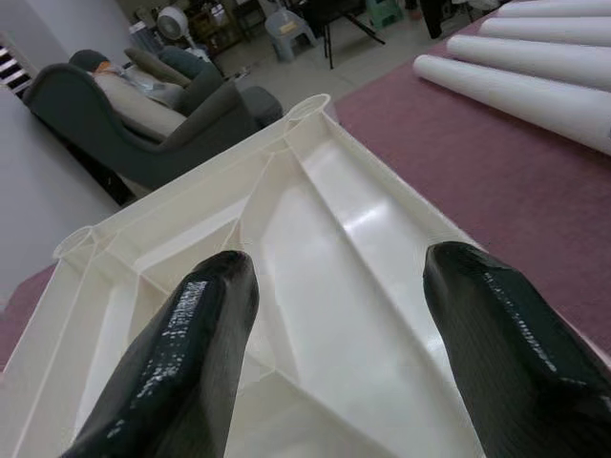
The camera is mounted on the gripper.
Input: depth check: point (364, 383) vs point (481, 30), which is farther
Output: Point (481, 30)
Input: depth check: point (339, 218) vs point (343, 353), which is farther
Output: Point (339, 218)
Input: depth check: point (384, 78) vs point (280, 303), which is farther
Output: Point (384, 78)
Input: what depth is point (295, 184) at
[cm]
Output: 36.3 cm
